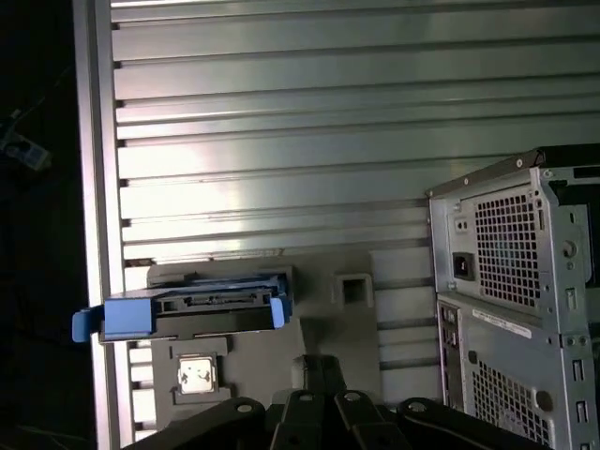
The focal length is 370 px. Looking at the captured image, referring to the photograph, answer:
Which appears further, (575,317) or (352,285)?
(352,285)

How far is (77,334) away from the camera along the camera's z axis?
7.75 inches

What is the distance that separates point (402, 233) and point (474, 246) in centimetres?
7.7

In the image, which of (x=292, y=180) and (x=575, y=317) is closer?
(x=575, y=317)

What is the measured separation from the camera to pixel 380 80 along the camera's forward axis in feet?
1.24

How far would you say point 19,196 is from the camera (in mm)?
1168

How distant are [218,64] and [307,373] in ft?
1.08

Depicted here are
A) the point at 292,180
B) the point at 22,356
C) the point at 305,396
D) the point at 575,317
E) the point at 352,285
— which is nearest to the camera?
the point at 305,396

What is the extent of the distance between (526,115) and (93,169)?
44.3cm

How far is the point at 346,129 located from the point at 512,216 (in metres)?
0.18

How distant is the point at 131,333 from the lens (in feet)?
0.67

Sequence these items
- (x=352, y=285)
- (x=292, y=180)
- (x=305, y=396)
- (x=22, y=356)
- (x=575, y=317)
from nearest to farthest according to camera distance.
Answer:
(x=305, y=396)
(x=575, y=317)
(x=352, y=285)
(x=292, y=180)
(x=22, y=356)

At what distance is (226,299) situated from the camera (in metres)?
0.21

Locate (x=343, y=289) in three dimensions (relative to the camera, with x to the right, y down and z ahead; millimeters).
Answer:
(41, 56, 348)

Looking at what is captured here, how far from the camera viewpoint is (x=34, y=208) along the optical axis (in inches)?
46.03

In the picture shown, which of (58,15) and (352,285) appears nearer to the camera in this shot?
(352,285)

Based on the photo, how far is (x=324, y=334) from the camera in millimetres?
359

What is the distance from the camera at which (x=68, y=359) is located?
1163 millimetres

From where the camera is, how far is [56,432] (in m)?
1.16

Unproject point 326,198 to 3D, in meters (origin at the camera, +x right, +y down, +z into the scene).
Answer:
(0.027, -0.032, 0.371)

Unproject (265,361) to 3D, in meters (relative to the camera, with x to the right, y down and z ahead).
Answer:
(-0.033, 0.126, 0.354)

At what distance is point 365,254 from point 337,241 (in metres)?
0.03

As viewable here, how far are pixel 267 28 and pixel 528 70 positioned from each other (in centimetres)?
27.3
